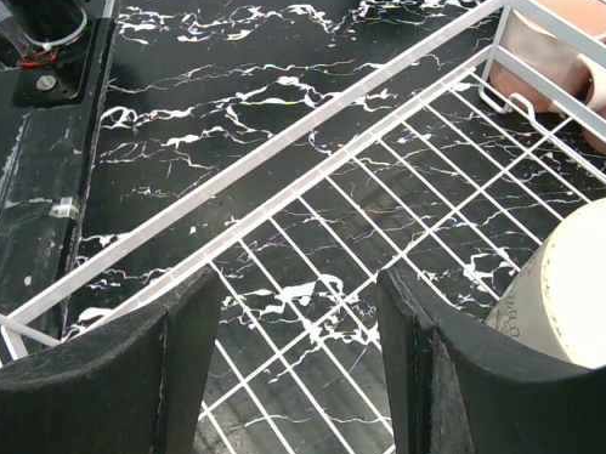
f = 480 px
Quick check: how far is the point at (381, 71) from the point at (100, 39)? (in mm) approximately 355 mm
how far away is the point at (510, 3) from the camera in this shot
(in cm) approximately 34.3 cm
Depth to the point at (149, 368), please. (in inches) approximately 3.5 in
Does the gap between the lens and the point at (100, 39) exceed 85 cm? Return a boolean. false
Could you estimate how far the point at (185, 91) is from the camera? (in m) approximately 0.475 m
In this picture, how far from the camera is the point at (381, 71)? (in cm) approximately 31.6 cm
